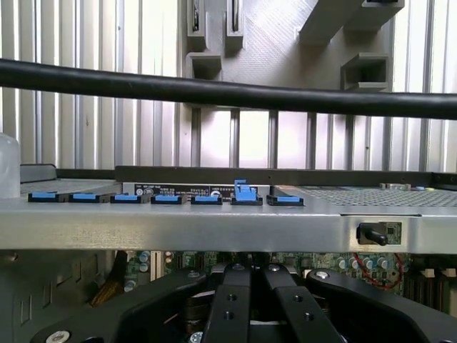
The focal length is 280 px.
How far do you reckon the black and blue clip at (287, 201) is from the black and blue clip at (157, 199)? 6.4 cm
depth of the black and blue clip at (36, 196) 13.5 cm
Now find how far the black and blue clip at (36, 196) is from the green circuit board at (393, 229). 16.6 cm
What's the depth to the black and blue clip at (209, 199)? 13.6 cm
